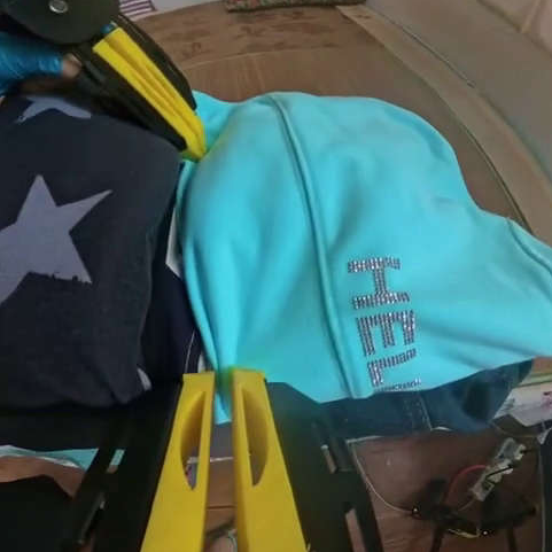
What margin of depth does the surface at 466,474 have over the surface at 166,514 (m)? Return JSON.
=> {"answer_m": 0.775}
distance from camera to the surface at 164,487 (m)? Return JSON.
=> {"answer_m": 0.061}
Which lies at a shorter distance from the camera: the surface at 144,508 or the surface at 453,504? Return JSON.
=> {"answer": "surface at 144,508"}
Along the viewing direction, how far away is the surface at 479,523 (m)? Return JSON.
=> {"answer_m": 0.722}
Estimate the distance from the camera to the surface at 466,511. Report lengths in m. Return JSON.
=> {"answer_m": 0.756}
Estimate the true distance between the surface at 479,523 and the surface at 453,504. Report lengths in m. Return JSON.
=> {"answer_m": 0.118}
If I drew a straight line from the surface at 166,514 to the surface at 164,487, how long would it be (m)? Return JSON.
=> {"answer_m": 0.008}
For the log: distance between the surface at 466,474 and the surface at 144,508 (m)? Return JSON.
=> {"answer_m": 1.164}
